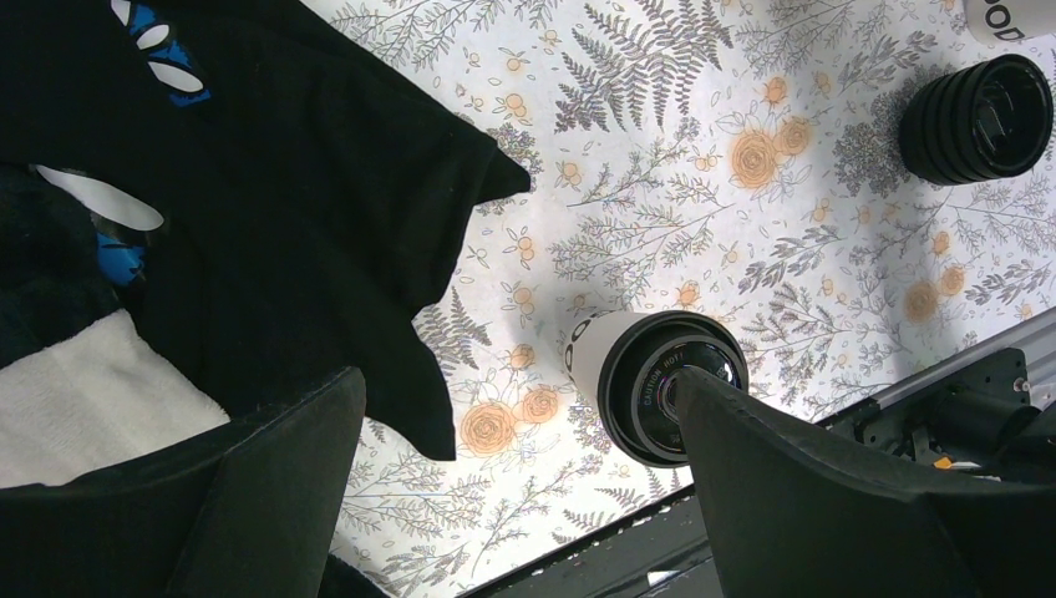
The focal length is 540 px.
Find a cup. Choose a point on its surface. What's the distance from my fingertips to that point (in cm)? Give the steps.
Where the fingertips would meet: pixel (522, 372), depth ≈ 14.9 cm
Cup: pixel (628, 348), depth ≈ 28.6 cm
Forward = object depth - fingertip depth = 28.6 - 14.9 = 13.7 cm
Right of the fingertips ≈ 5.4 cm
Down from the fingertips ≈ 0.4 cm
Total distance = √(forward² + right² + down²) = √(13.7² + 5.4² + 0.4²) = 14.7 cm
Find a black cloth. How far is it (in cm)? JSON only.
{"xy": [313, 175], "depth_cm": 30.4}
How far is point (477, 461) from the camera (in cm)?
38.9
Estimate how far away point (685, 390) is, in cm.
14.1
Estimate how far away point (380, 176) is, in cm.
30.3
